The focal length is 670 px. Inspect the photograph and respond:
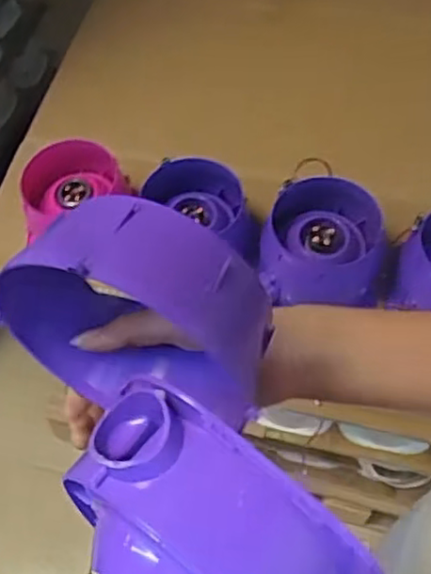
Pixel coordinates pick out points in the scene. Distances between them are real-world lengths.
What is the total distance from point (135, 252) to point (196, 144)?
905 mm

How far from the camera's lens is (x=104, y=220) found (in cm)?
27.4

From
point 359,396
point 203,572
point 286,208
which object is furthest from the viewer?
point 286,208

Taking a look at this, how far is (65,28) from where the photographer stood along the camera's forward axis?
5.281 feet

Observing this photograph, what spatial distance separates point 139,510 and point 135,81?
0.918 meters

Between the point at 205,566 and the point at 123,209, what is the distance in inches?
5.74

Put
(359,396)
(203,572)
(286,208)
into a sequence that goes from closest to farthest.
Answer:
(203,572)
(359,396)
(286,208)

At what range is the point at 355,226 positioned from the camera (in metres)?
0.747

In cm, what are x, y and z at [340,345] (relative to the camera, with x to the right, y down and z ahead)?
(6.6, 3.2, 37.0)

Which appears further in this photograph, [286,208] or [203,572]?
[286,208]

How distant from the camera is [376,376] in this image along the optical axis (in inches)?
14.78

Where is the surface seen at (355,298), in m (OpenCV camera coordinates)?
(0.148, 0.014, 0.740)

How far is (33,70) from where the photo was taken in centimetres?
152.1

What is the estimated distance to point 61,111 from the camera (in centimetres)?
110.6

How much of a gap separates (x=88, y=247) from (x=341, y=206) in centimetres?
52.4

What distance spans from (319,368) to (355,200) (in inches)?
15.70

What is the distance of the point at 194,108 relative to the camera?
43.39 inches

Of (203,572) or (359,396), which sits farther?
(359,396)

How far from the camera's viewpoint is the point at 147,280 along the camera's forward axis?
258 millimetres

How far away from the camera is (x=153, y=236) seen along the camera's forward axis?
10.61 inches

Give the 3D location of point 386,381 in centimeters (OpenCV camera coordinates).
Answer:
(9.2, 5.2, 37.6)

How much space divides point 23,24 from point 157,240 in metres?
1.369
